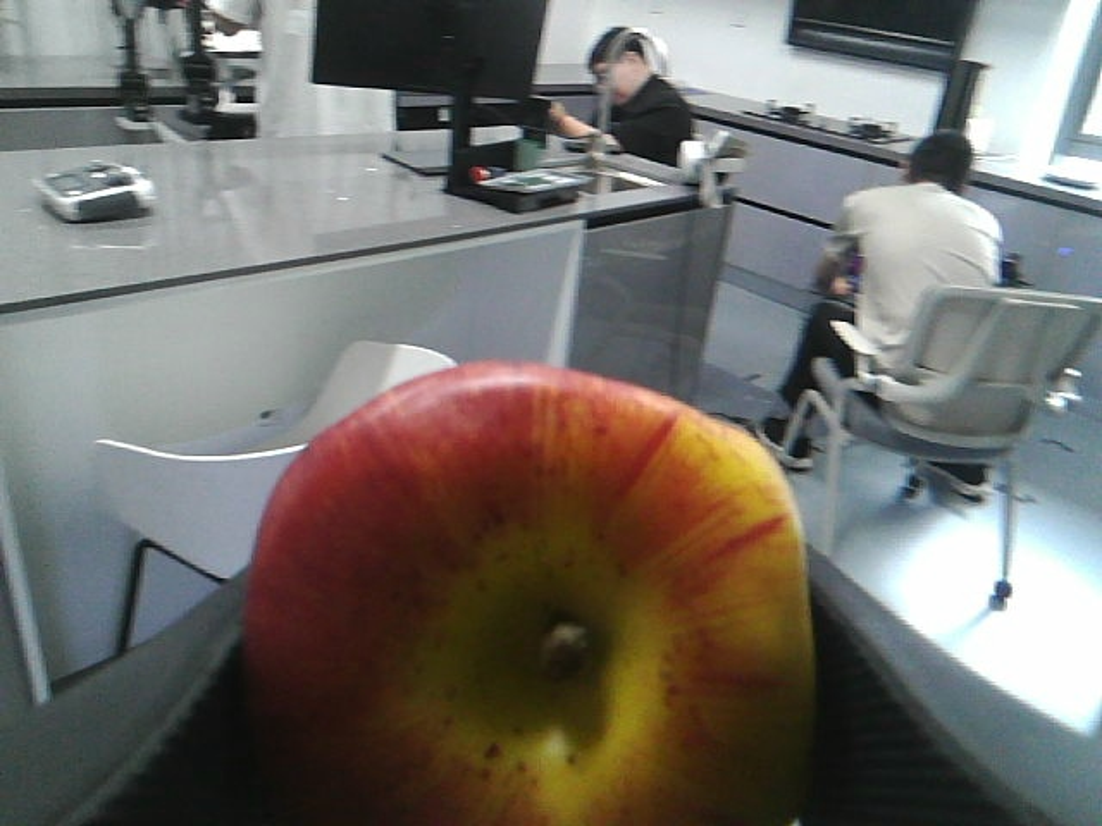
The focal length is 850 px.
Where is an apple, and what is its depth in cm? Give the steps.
Location: (526, 604)
Endpoints: (247, 593), (806, 593)
Apparent span = 806 - 247 = 559 px
Actual span ≈ 6.0 cm
Distance from the camera = focal length * actual span / apparent span = 850 * 6.0 / 559 = 9.1 cm
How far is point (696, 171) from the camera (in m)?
2.14
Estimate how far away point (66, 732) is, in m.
0.07
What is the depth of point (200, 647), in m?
0.09
